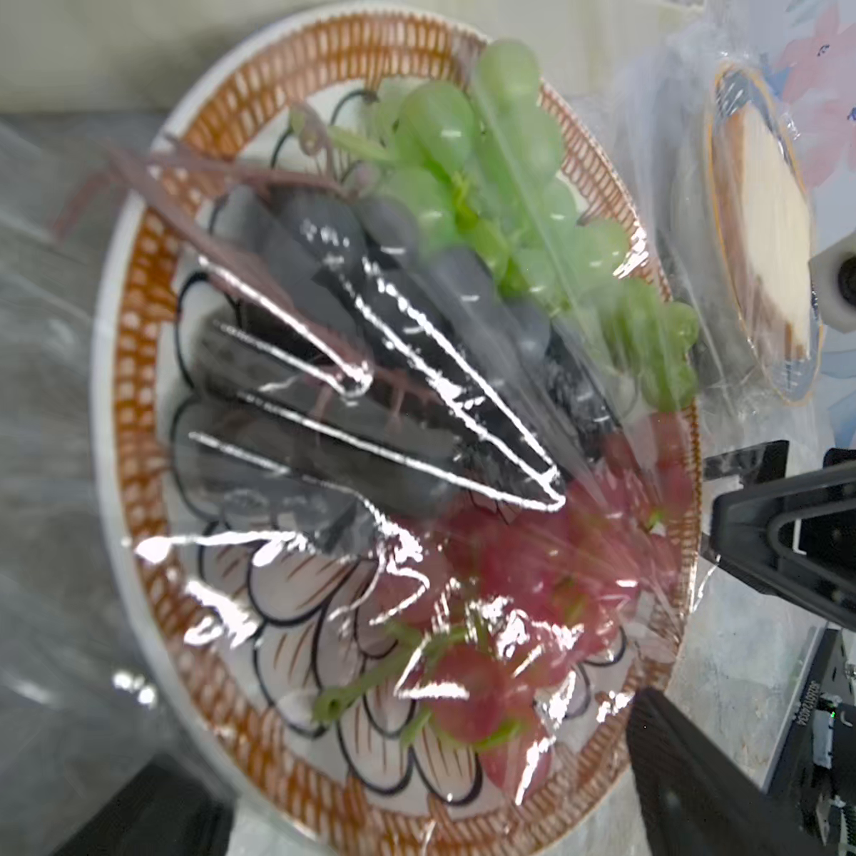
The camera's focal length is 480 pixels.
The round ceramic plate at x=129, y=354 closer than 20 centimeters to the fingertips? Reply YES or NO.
YES
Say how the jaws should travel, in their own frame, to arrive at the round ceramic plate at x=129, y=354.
left by 4.8 centimeters, up by 6.5 centimeters and forward by 0.8 centimeters
